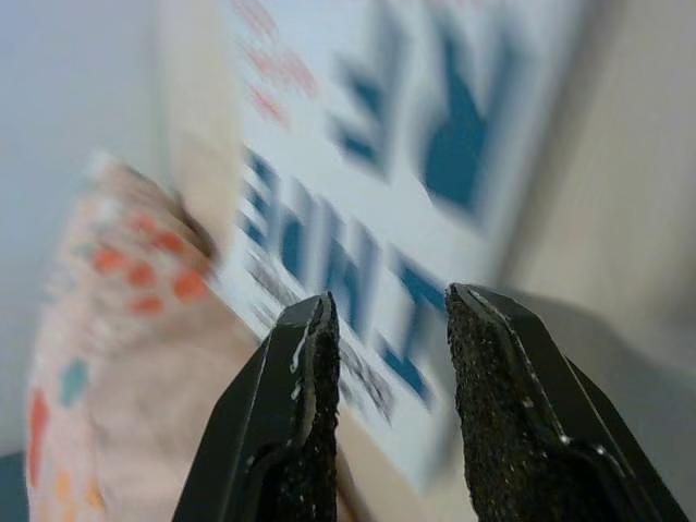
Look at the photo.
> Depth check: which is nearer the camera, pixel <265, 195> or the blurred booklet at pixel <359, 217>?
the blurred booklet at pixel <359, 217>
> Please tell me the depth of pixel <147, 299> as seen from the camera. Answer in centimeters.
around 32.3 centimeters
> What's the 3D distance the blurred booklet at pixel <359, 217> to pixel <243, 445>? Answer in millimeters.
around 89 millimeters
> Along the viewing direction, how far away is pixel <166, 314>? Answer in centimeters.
around 31.0 centimeters
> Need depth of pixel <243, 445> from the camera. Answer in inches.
around 2.5 inches
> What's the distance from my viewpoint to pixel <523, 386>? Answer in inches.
around 2.7 inches
